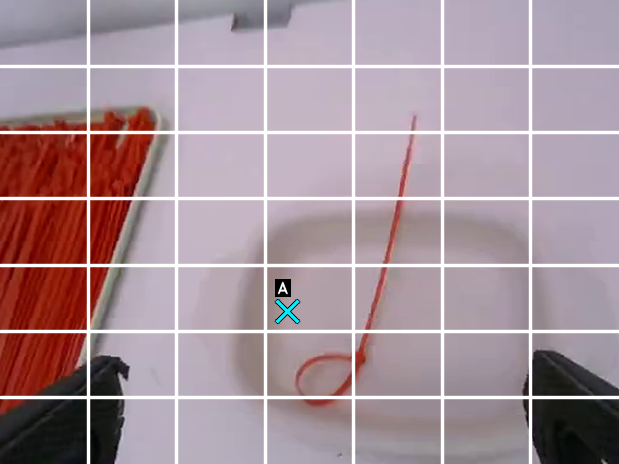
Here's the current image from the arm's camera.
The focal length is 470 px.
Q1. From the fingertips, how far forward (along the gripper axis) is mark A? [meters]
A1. 0.194 m

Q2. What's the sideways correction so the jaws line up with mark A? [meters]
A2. 0.027 m to the left

